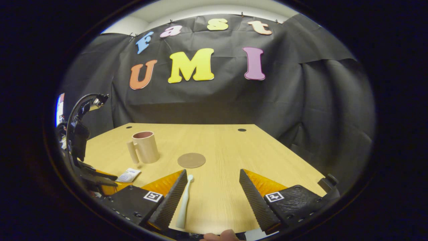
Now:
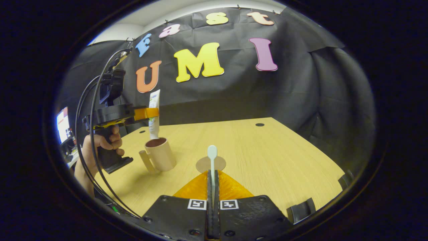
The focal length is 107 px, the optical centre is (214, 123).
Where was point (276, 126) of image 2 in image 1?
[257, 133]
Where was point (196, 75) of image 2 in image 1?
[187, 78]
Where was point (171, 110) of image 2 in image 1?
[159, 109]
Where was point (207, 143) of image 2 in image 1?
[190, 142]
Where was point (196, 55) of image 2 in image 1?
[190, 59]
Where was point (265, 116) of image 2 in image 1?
[248, 123]
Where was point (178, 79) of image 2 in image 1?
[169, 80]
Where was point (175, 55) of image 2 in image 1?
[171, 56]
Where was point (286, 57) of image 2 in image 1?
[276, 67]
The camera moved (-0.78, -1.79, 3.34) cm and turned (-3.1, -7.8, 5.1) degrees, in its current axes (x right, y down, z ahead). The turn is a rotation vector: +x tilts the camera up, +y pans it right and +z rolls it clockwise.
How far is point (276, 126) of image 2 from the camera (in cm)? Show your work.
Same point in image 1: (257, 133)
Lens distortion: too large to triangulate
Depth by eye ≈ 50.0 cm
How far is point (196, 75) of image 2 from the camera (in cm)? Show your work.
Same point in image 1: (187, 78)
Lens distortion: too large to triangulate
Depth by eye ≈ 64.7 cm
